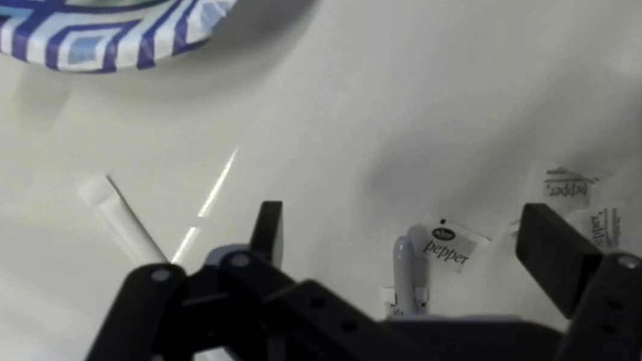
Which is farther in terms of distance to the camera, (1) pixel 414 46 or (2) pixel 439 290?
(2) pixel 439 290

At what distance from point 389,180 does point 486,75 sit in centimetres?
6.7

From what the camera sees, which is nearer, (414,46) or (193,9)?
(193,9)

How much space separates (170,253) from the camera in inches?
9.04

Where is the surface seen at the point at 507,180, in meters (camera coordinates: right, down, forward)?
(0.095, 0.000, 0.226)

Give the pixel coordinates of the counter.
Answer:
[301,112]

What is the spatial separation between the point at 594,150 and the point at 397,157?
99 millimetres

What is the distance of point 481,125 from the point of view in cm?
21.4

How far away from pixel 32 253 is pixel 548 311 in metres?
0.281

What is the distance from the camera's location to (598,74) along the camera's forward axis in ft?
0.684

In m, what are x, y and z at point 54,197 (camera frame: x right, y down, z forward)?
(-0.130, 0.008, 0.215)

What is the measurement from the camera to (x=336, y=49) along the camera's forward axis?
197mm

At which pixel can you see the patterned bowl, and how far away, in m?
[132,40], 0.159 m

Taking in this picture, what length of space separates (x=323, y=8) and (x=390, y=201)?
9.8cm

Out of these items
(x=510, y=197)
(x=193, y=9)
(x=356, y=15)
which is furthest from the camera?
(x=510, y=197)

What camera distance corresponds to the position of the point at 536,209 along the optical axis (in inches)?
5.90

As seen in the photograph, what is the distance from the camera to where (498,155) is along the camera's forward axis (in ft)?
0.723

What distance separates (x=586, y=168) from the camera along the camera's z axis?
0.740ft

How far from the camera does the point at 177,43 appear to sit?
15.9cm
